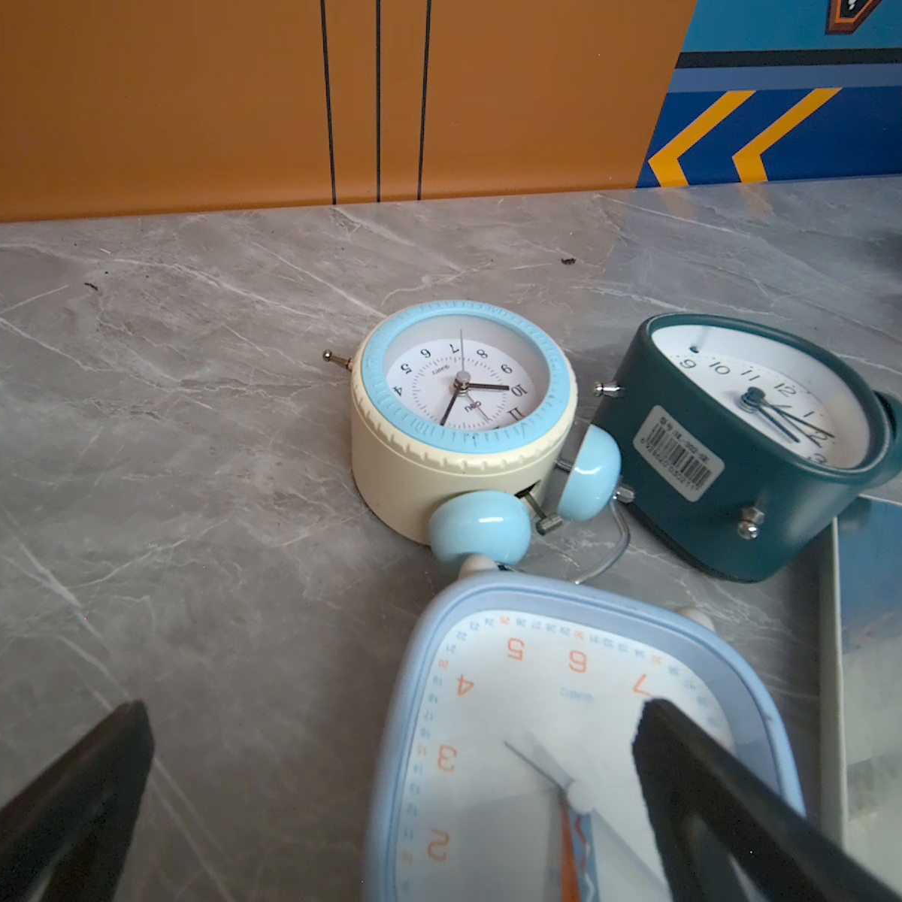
fingertip offset to the cream twin-bell clock located at (x=461, y=422)	right: 0.021 metres, up: 0.014 metres, forward: 0.098 metres
in-plane offset from the tool axis to the dark-green clock located at (x=737, y=454)	right: 0.108 metres, up: 0.012 metres
